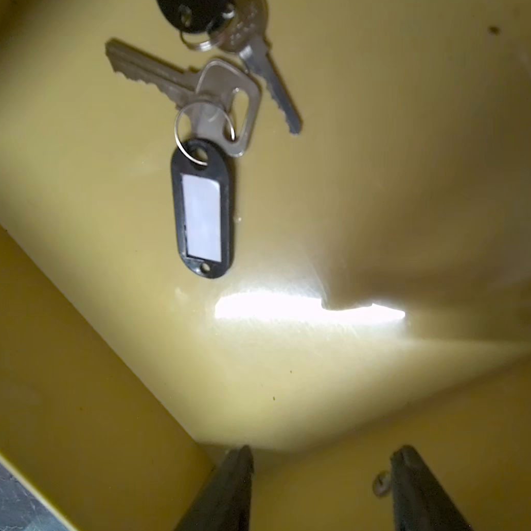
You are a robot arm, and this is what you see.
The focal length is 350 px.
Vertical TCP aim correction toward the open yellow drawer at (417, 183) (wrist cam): up
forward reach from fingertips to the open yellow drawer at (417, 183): 4.7 centimeters
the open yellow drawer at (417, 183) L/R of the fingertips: right
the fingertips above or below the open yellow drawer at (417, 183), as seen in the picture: below
